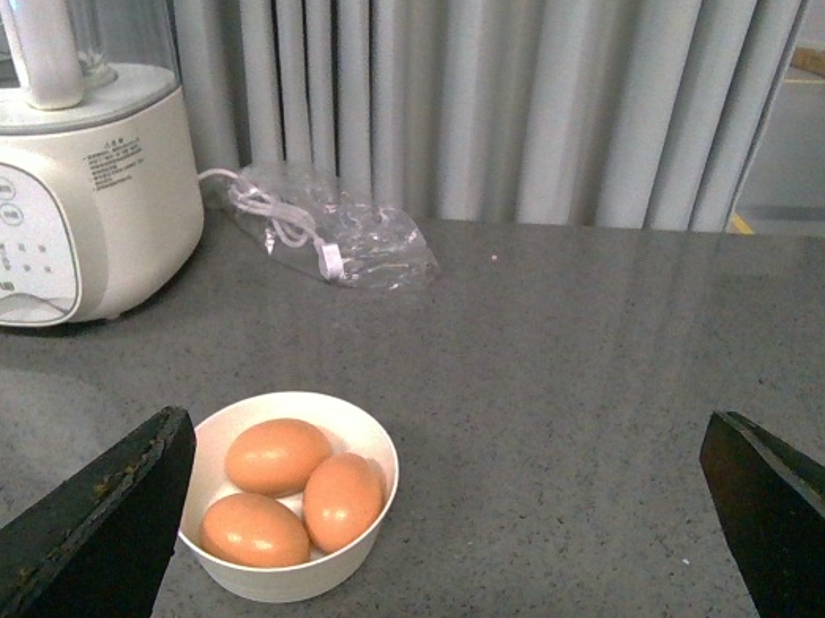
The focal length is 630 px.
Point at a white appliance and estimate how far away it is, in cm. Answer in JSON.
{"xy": [43, 204], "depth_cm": 42.2}
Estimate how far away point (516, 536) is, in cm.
34.4
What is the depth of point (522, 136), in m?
0.69
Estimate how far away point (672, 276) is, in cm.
60.5
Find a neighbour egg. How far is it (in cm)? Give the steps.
Position in the image: (250, 530)
Edges: (201, 530), (305, 530)
Apparent size = 305 − 201 = 104 px
True size ≈ 5.1 cm
Distance = focal length × true size ÷ apparent size = 630 × 5.1 ÷ 104 = 30.9 cm
